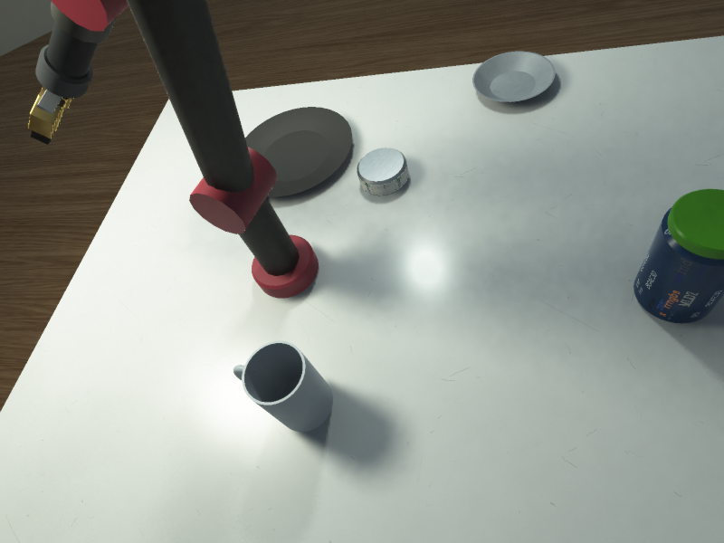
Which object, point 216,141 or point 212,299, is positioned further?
point 212,299

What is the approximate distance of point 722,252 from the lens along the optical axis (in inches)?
18.19

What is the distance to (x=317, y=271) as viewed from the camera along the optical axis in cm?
74.6

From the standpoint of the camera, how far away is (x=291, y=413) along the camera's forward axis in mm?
556

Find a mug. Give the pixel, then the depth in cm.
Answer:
(280,379), 63.3 cm

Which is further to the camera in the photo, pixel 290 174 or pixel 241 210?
pixel 290 174

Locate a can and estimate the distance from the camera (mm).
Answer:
[383,171], 789 mm

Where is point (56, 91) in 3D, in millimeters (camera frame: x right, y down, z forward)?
(-377, -222, 589)

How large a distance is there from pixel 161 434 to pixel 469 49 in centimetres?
197.8

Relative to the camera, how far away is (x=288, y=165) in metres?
0.899

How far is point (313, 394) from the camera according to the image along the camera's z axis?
0.566 metres

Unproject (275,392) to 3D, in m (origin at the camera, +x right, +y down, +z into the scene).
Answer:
(-0.115, 0.160, 0.632)

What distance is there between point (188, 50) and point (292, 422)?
0.415m

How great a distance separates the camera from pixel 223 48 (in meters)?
2.548

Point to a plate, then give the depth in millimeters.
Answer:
[302, 147], 917 millimeters

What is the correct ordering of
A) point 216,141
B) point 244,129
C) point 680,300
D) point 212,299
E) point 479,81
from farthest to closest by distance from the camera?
1. point 244,129
2. point 479,81
3. point 212,299
4. point 680,300
5. point 216,141

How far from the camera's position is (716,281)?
0.496m

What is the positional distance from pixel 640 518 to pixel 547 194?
0.444 meters

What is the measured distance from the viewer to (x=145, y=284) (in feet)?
2.699

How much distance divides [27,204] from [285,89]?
5.864ft
